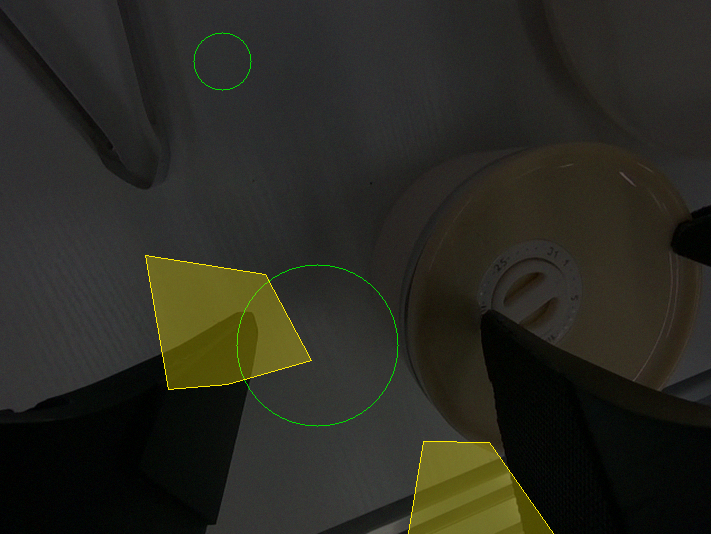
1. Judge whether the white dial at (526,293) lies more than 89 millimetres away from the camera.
yes
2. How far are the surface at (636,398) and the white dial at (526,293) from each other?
80 millimetres
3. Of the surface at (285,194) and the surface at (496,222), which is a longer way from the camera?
the surface at (285,194)
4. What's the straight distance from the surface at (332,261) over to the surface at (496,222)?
87 millimetres
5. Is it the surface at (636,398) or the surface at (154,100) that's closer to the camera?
the surface at (636,398)
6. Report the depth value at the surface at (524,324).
160 millimetres
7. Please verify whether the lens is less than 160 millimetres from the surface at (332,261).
no
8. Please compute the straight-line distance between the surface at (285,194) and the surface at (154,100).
65 millimetres
